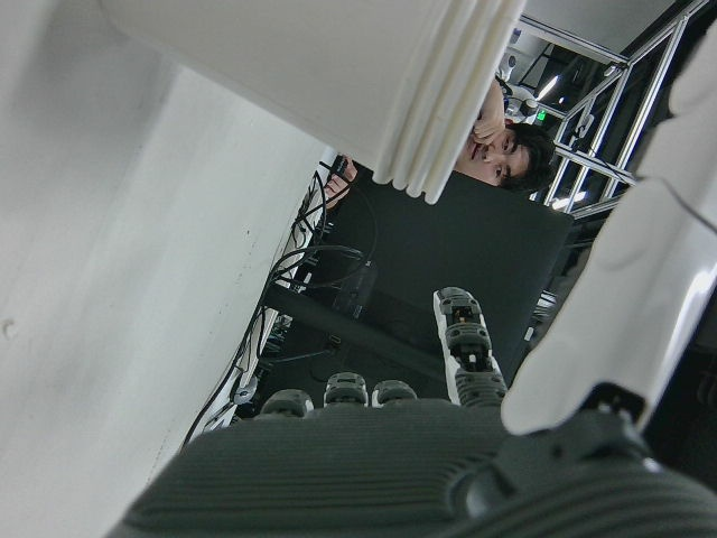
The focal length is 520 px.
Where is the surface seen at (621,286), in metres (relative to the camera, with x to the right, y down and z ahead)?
(0.039, 0.002, 0.077)

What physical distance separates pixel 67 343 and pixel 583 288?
21.5cm

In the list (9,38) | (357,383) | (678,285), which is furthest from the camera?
(357,383)

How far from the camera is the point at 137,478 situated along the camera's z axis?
40.9cm

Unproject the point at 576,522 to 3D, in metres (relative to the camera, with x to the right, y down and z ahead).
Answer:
(0.028, 0.032, 0.067)

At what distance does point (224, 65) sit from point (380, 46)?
5.1cm

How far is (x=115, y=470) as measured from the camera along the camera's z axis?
0.353 metres

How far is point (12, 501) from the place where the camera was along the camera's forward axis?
23.4cm

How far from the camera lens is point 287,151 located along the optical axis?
434 millimetres

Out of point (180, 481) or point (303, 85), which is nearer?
point (180, 481)

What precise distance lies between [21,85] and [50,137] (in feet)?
0.070

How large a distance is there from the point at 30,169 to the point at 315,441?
131 millimetres

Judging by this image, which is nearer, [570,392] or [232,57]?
[570,392]

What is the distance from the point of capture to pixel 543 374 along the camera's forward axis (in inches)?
3.29

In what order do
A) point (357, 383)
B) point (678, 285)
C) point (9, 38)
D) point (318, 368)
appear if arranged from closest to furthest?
point (678, 285)
point (9, 38)
point (357, 383)
point (318, 368)

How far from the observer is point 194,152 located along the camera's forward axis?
263mm

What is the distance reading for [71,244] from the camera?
7.71 inches

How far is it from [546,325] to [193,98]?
0.205 m

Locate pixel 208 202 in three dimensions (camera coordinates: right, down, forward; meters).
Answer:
(-0.090, -0.042, 0.310)

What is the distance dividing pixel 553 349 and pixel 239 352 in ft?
1.764

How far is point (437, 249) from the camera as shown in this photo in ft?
2.431

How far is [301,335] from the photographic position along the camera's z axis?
2.486ft

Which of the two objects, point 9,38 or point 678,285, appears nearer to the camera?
point 678,285
